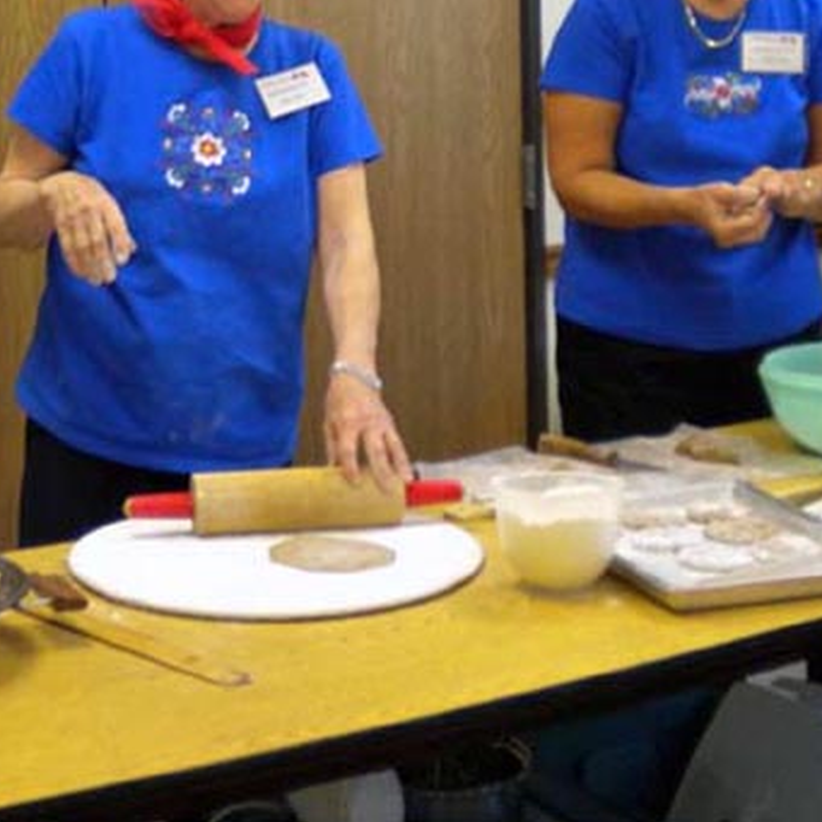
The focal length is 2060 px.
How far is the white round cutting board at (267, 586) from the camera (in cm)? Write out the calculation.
Endpoints: (67, 570), (481, 570)
Actual size ~ 38.3 cm
Size in the image = 481 - 67 = 414 px
Depth = focal length * actual size / size in the image = 2060 * 38.3 / 414 = 190.6 cm
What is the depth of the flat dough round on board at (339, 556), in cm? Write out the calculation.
Endpoints: (269, 553), (395, 553)
Actual size ~ 11.9 cm
Size in the image = 395 - 269 = 126 px
Depth = focal length * actual size / size in the image = 2060 * 11.9 / 126 = 194.6 cm
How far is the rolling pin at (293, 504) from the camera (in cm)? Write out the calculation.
Endpoints: (124, 506), (464, 495)
Actual size ~ 33.2 cm
Size in the image = sqrt((464 - 124)**2 + (506 - 495)**2) = 340 px
Depth = focal length * actual size / size in the image = 2060 * 33.2 / 340 = 201.2 cm
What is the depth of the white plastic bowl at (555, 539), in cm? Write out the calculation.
Endpoints: (495, 531), (619, 531)
Actual size ~ 11.2 cm
Size in the image = 619 - 495 = 124 px
Depth = focal length * actual size / size in the image = 2060 * 11.2 / 124 = 186.1 cm
